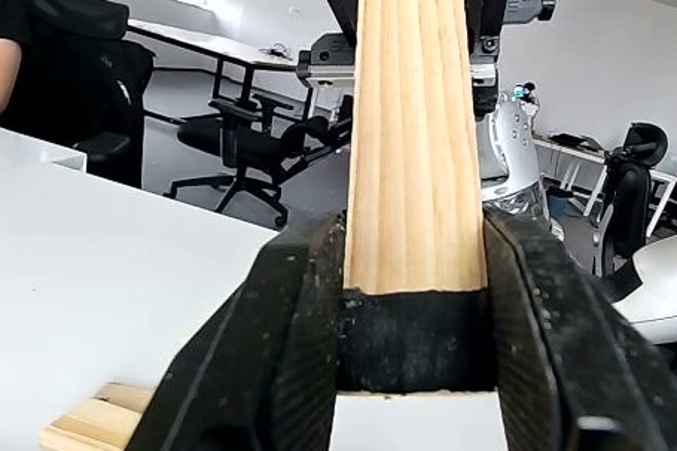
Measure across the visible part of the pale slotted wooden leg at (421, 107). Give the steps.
Real span ≈ 2.8 cm
Opposite edges: (354, 107), (470, 107)
Span in the image = 470 − 354 = 116 px
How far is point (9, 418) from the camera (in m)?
0.31
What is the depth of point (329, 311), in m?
0.08
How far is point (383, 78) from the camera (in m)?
0.11
